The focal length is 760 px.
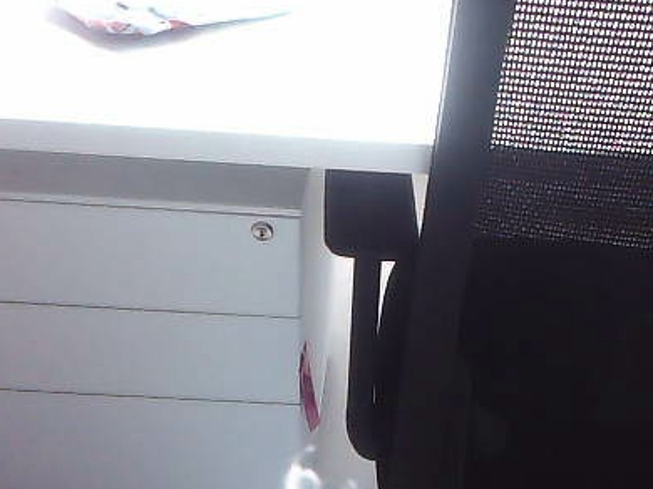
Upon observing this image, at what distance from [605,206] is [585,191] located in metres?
0.020

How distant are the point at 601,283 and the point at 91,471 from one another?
2.284 ft

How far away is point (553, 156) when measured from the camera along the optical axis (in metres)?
0.474

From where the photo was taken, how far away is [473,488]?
1.981 ft

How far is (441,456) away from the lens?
2.001 feet

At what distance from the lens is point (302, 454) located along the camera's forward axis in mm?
935

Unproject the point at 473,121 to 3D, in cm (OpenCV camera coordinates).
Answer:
(9.0, -7.6, 45.7)

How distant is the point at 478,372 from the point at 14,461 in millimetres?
641

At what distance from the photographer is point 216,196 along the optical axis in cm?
74.8

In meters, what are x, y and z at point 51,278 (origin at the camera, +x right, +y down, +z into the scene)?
(-0.276, 0.034, 0.803)

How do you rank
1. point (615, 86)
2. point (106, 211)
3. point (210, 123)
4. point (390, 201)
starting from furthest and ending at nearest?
point (106, 211), point (390, 201), point (210, 123), point (615, 86)

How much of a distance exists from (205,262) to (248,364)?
0.141 metres

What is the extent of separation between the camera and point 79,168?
78.0 cm

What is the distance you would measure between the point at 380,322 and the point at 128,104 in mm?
287

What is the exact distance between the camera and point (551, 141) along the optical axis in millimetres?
467

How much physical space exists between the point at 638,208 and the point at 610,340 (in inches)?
4.64

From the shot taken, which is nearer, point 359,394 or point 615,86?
point 615,86

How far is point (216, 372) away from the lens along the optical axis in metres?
0.862

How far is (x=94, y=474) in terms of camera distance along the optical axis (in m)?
0.976

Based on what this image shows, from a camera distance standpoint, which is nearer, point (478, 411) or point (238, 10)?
point (478, 411)

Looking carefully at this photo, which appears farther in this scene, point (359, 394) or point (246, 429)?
point (246, 429)

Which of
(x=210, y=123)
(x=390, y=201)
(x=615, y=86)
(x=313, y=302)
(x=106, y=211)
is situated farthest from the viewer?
(x=313, y=302)

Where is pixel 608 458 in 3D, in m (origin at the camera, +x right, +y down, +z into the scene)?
(0.226, 0.171, 0.602)
